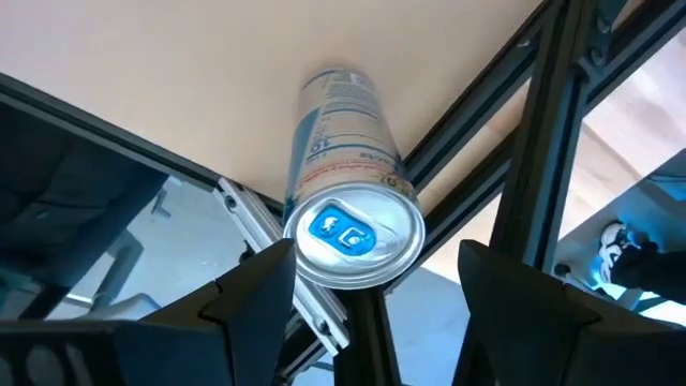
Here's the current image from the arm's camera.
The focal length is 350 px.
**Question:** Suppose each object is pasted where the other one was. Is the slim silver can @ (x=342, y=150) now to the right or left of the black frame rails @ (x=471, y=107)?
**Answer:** right

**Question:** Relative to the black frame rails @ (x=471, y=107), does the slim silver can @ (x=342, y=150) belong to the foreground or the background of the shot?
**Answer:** the foreground

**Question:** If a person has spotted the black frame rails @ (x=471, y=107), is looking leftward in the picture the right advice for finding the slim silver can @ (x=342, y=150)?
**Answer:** yes

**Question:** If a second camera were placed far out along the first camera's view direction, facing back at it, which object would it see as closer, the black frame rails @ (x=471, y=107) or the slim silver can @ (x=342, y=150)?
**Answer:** the black frame rails

